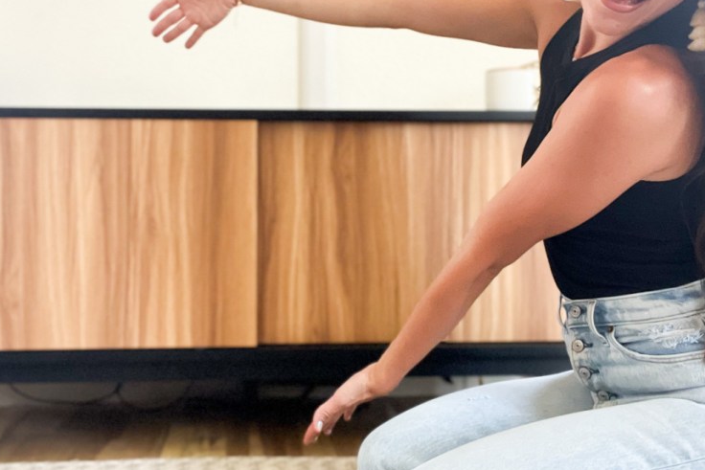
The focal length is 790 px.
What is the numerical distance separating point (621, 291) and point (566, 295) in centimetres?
8

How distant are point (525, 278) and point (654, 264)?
0.84m

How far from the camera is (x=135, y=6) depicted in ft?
6.74

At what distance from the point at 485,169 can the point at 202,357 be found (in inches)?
28.1

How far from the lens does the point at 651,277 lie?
896 millimetres

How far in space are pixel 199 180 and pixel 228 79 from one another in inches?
22.7

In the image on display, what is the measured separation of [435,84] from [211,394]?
104 centimetres

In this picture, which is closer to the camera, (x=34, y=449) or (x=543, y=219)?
(x=543, y=219)

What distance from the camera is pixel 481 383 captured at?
7.41ft

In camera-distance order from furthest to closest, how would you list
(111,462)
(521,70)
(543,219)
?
(521,70), (111,462), (543,219)

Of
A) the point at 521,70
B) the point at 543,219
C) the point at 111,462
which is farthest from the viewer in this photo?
the point at 521,70

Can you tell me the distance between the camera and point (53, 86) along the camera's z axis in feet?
6.69

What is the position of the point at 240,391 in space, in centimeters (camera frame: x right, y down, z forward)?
(-30, 42, 215)

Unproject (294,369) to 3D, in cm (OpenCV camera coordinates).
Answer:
(-12, 28, 166)

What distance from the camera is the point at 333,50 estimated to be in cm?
212

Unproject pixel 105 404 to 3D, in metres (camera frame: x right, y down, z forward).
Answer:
(-0.65, 0.45, 2.09)

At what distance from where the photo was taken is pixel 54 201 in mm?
1569

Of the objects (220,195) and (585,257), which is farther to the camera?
(220,195)

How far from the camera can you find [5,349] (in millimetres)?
1576

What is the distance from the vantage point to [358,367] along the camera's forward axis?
1.67 metres

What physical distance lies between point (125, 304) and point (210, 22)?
0.66 meters

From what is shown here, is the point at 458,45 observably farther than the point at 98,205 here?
Yes

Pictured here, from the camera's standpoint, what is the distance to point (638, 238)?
896mm
